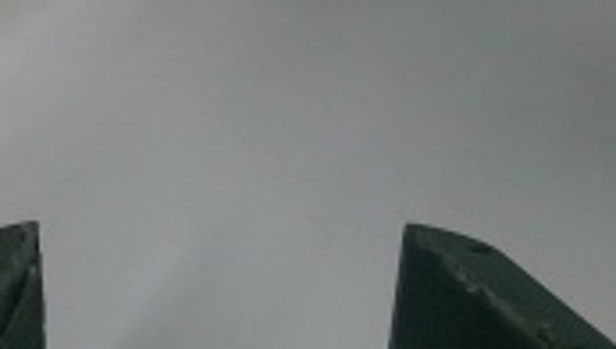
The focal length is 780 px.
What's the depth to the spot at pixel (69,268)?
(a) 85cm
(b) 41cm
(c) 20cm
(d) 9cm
c
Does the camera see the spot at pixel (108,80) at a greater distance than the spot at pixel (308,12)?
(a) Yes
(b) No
b
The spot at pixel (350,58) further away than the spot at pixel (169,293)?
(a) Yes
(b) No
a
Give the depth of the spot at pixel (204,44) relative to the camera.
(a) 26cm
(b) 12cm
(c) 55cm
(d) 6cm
a
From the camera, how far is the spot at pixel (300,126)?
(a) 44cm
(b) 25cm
b
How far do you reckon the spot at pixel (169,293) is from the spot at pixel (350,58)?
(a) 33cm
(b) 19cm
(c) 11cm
c
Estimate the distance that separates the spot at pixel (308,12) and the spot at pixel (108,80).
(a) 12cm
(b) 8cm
b
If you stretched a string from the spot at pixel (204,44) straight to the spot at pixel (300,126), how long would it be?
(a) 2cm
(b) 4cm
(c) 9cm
b
